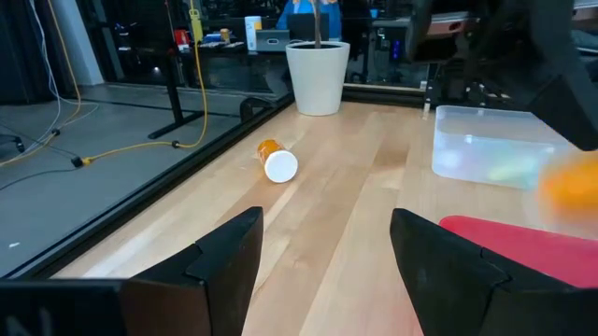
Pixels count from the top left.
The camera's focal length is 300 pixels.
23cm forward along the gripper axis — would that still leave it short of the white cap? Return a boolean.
true

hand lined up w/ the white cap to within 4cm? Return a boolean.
false

